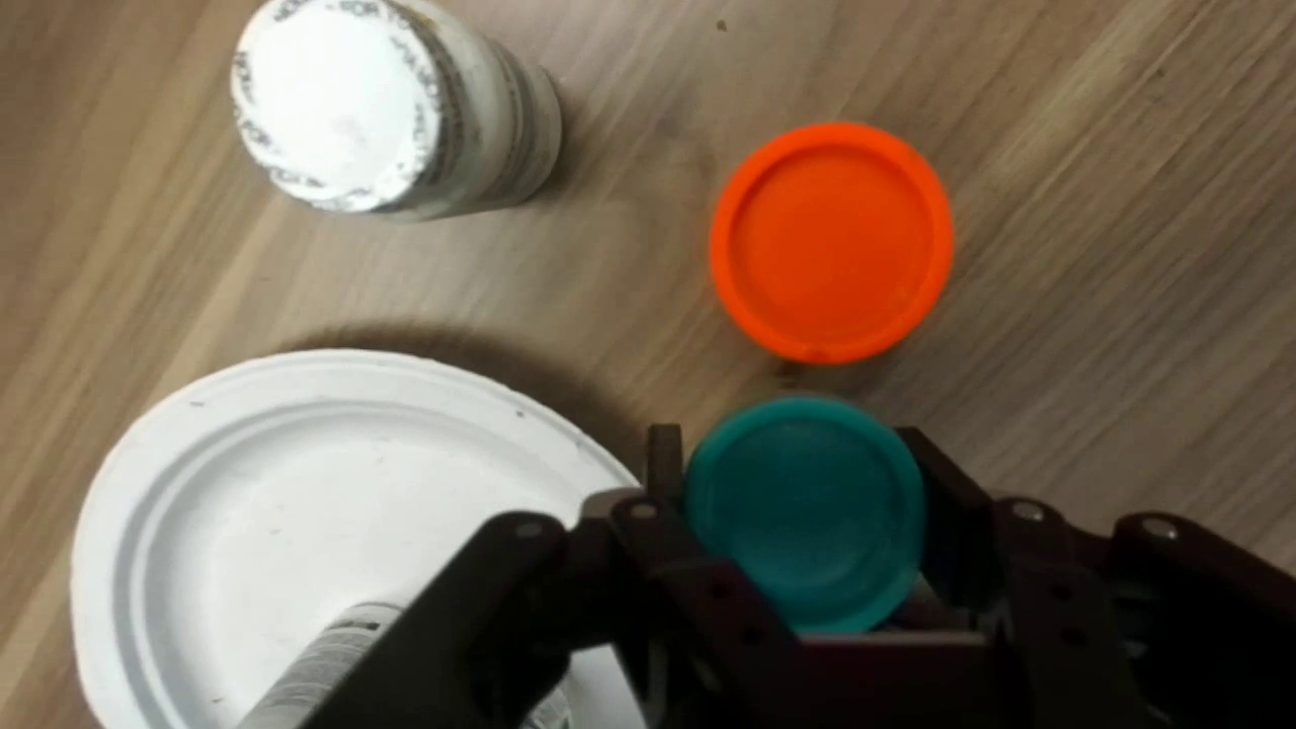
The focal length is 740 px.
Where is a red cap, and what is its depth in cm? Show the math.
Pixel: (830, 226)
Edge pixels: (710, 243), (952, 243)
Apparent size = 952 − 710 = 242 px
Actual size ≈ 5.0 cm
Depth = focal length × actual size ÷ apparent size = 740 × 5.0 ÷ 242 = 15.3 cm
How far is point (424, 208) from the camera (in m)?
0.152
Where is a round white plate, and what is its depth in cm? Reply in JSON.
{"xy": [304, 482], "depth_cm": 24.7}
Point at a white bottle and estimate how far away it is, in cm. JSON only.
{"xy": [398, 117], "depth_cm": 13.2}
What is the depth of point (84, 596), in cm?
24.7
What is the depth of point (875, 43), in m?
0.195
